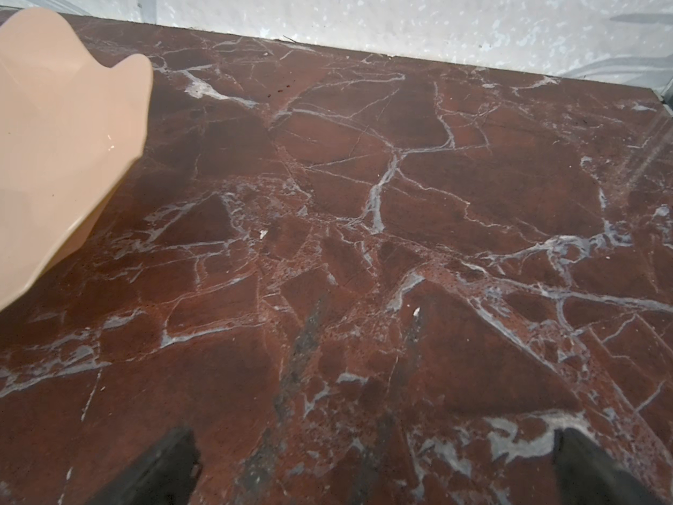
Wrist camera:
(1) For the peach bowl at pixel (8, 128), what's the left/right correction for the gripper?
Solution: left by 0.233 m
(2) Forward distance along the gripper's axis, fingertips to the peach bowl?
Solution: approx. 0.170 m
